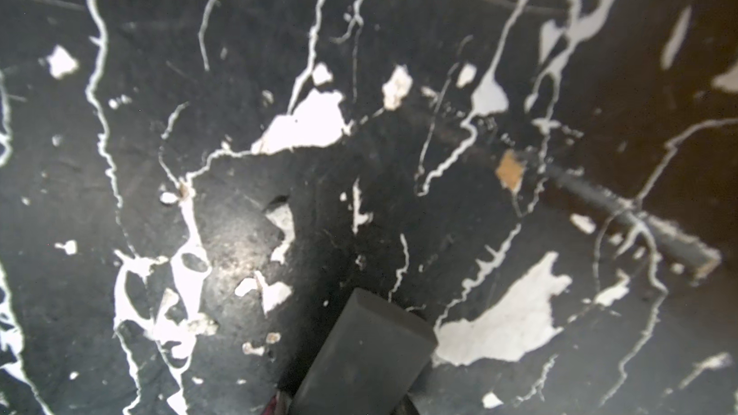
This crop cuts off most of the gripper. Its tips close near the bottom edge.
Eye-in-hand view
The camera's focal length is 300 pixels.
Straight-line range from the fingertips to the dark eraser at pixel 379,345: 3.0 centimetres.
